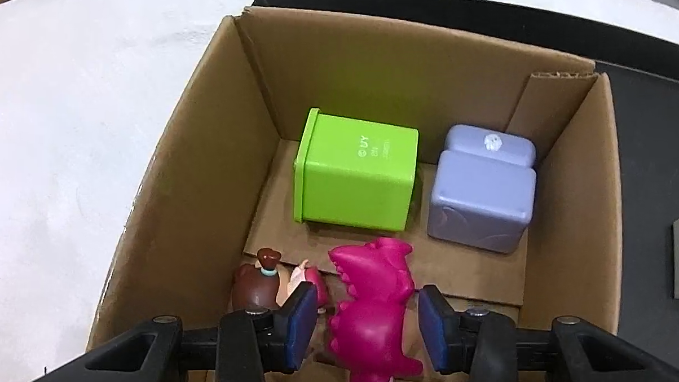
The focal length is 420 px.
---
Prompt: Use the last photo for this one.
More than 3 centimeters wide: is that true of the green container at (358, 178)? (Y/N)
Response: Y

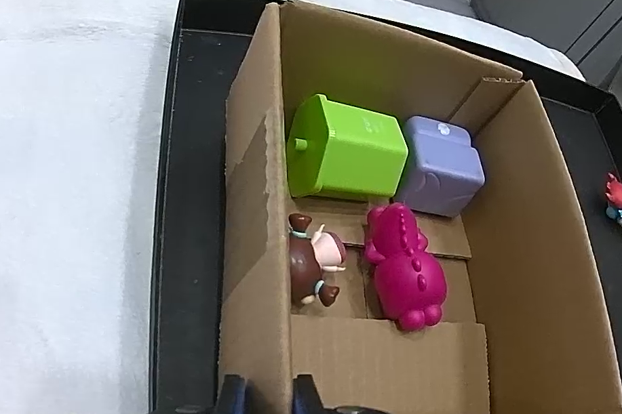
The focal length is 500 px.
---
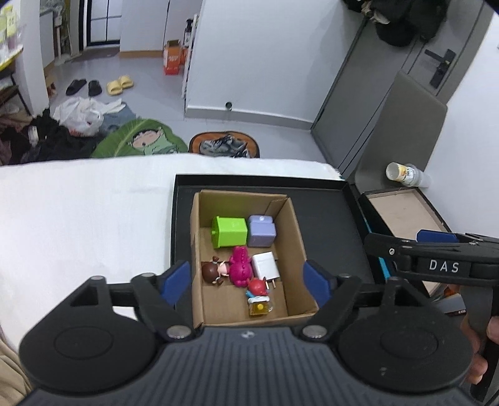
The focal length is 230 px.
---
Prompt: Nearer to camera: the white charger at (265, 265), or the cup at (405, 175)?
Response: the white charger

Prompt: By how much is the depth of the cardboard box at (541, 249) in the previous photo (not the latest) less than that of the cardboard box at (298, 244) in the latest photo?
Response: 10.9 centimeters

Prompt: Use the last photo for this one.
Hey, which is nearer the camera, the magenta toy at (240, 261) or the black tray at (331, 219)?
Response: the magenta toy

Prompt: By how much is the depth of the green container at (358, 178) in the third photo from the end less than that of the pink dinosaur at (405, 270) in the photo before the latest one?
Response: 6.9 centimeters

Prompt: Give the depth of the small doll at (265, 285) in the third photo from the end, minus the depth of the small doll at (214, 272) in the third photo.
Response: -17.0 centimeters

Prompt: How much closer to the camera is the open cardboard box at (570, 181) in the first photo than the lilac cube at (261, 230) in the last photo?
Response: 23.8 centimeters

